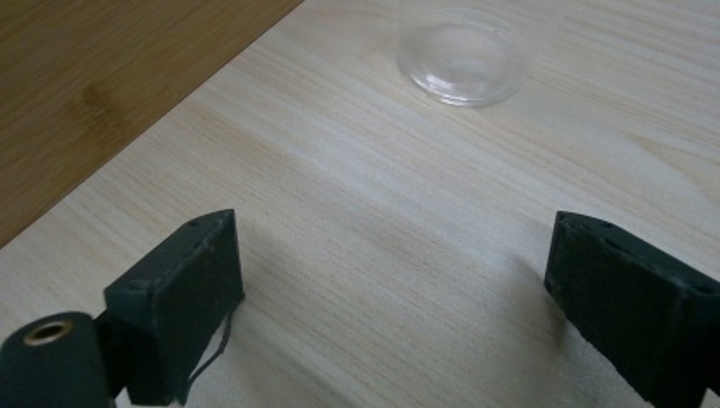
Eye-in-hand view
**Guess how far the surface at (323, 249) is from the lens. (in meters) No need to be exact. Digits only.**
0.11

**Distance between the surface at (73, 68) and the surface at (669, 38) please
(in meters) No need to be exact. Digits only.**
0.21

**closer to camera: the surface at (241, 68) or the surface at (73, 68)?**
surface at (73, 68)

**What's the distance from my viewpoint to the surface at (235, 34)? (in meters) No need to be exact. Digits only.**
0.14

